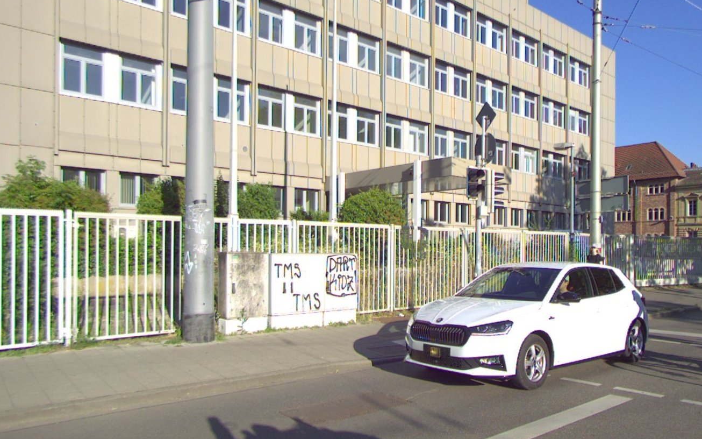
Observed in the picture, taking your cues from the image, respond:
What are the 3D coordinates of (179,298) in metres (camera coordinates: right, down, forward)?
(-2.83, 1.26, 8.95)

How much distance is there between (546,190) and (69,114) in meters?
37.9

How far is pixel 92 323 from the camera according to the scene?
9.88 m

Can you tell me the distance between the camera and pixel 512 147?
44074 millimetres

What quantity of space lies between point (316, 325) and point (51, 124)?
18.8 meters

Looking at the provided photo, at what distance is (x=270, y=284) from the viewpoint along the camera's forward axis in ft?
31.4

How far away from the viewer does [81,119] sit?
24.1 meters

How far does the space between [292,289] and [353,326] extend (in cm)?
137

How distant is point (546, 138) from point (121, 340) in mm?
45413

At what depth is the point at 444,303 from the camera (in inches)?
263

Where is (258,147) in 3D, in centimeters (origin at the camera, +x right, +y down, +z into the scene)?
(-499, -373, 2941)

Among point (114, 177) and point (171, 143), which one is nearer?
point (114, 177)

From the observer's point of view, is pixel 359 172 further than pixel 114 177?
Yes

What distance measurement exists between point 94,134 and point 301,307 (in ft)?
60.7

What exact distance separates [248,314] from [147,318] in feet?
8.01

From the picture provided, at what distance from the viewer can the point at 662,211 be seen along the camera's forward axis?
241 feet

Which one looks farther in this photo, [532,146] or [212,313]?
[532,146]

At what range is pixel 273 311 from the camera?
31.4 feet

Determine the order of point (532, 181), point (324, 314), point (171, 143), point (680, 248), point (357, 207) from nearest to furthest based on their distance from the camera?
point (324, 314) < point (357, 207) < point (680, 248) < point (171, 143) < point (532, 181)

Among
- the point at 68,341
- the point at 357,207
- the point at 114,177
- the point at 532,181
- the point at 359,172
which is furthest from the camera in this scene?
the point at 532,181

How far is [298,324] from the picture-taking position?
32.4 feet

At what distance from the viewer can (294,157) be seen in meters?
30.8

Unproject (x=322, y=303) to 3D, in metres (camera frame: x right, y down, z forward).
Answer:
(-0.54, 1.55, 10.21)
